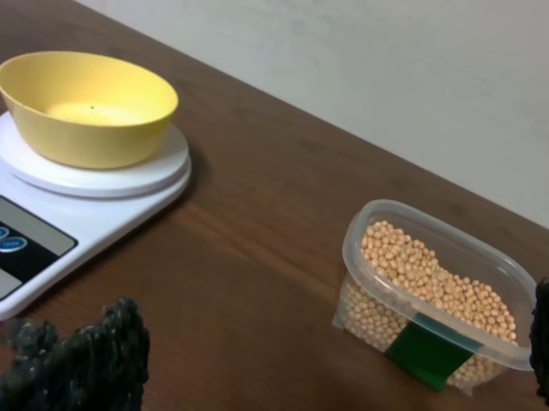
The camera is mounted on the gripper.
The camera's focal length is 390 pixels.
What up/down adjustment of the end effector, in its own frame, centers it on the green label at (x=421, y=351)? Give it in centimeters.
The gripper should go 14cm down.
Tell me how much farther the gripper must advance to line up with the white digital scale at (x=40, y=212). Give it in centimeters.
Roughly 16cm.
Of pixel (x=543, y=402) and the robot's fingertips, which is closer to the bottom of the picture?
Pixel (x=543, y=402) is nearer the bottom of the picture than the robot's fingertips.
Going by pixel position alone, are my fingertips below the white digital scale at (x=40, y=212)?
Yes.
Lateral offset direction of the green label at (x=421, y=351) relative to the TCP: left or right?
Hmm, right.
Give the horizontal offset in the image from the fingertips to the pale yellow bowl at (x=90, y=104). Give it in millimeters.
Something like 210mm left.
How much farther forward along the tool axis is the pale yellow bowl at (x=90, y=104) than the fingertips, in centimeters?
Looks like 27cm.
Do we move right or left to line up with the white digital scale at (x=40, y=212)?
I'm going with left.
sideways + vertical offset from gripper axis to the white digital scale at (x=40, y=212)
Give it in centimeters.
Move the gripper 20cm left and 5cm down.
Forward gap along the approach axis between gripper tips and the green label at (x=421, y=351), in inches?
It's 5in.
